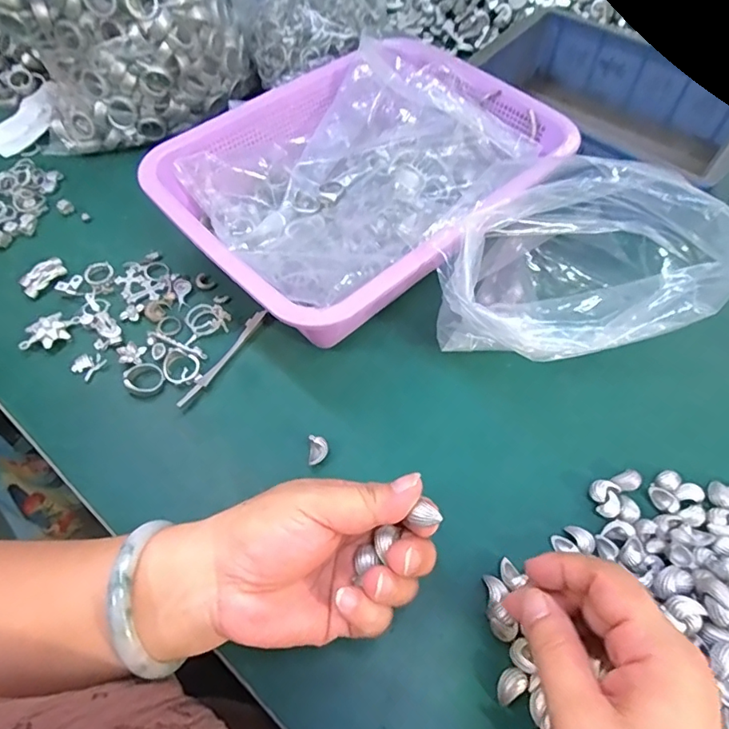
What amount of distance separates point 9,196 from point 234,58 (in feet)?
0.804

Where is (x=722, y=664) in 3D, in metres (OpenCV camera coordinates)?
(0.180, 0.151, 0.258)

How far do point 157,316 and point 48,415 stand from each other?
10.4 centimetres

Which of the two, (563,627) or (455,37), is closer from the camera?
(563,627)

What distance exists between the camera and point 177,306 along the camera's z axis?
412 millimetres

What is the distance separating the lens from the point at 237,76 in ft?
1.679

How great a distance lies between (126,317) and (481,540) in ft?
1.017

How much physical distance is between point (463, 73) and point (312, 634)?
45.7 cm

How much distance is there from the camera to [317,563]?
23.4 cm

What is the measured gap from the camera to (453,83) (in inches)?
18.23

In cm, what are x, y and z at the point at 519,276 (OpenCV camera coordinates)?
(12.6, -7.1, 41.7)

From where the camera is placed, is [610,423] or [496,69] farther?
[496,69]

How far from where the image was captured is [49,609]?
9.18 inches

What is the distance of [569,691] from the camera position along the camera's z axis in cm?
19.8

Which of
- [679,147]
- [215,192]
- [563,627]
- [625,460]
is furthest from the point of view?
[679,147]

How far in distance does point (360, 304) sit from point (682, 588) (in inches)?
9.54

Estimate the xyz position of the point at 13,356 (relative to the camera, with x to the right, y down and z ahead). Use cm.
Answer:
(-26.1, -0.6, 38.2)

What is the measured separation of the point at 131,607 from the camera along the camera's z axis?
0.220 metres

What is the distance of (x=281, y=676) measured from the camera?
28.2cm

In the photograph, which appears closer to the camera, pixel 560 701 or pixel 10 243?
pixel 560 701

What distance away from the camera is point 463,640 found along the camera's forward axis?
29.2 centimetres

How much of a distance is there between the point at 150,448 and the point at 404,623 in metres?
0.202

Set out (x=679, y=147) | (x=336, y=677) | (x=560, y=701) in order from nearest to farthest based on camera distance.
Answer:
(x=560, y=701) < (x=336, y=677) < (x=679, y=147)
